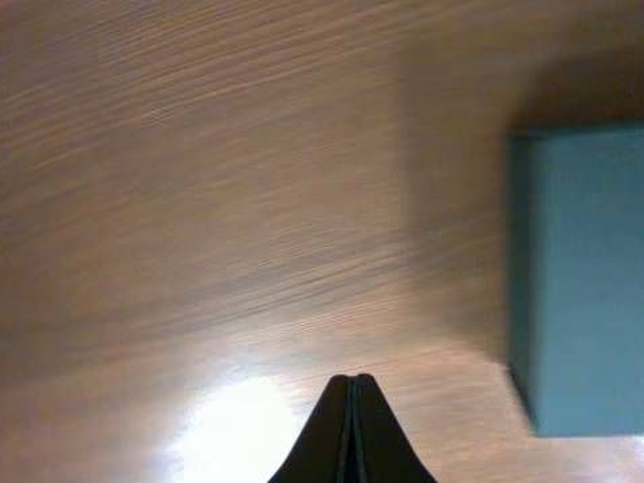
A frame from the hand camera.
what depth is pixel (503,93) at Approximately 0.281 meters.
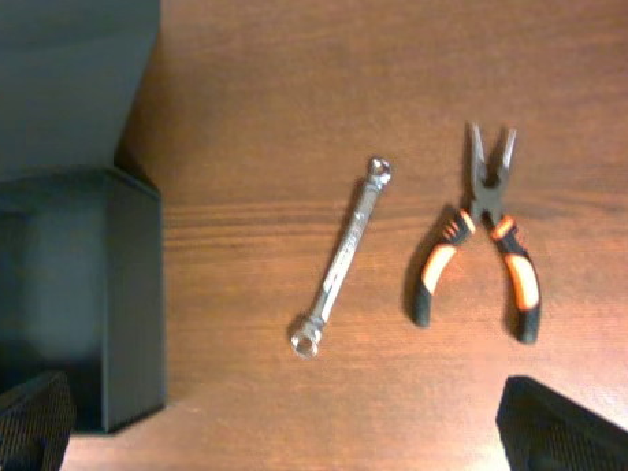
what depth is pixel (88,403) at Approximately 0.363 meters.
